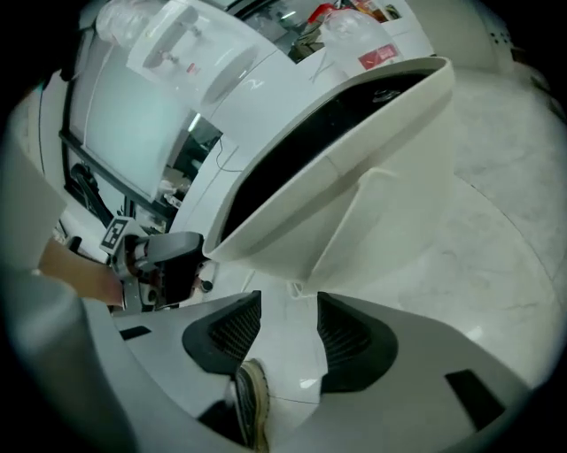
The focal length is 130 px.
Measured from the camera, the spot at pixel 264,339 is 26.3 centimetres away.
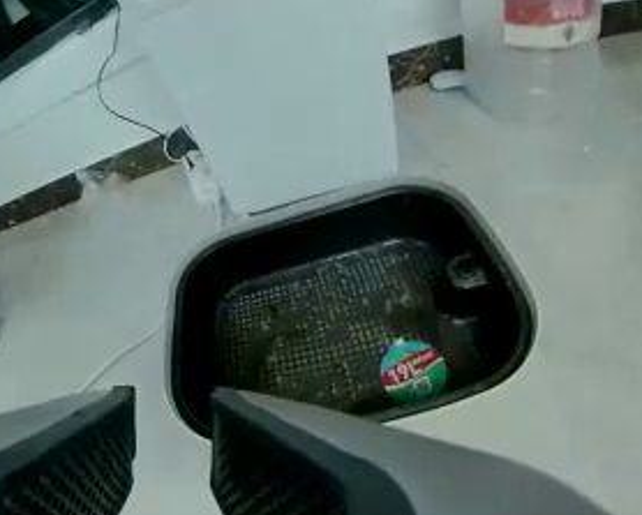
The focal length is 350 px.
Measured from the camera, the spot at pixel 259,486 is 8.9 centimetres away.
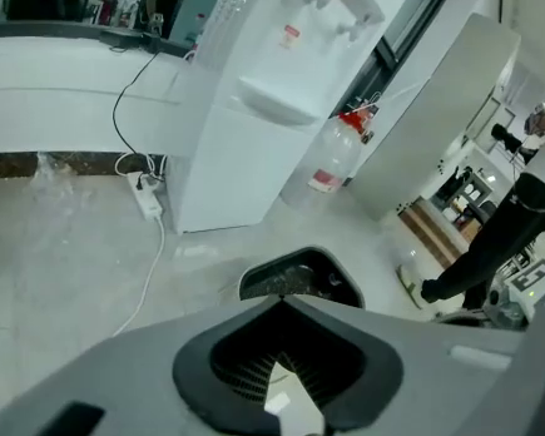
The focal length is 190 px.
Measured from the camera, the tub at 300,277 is 44.0 centimetres away.
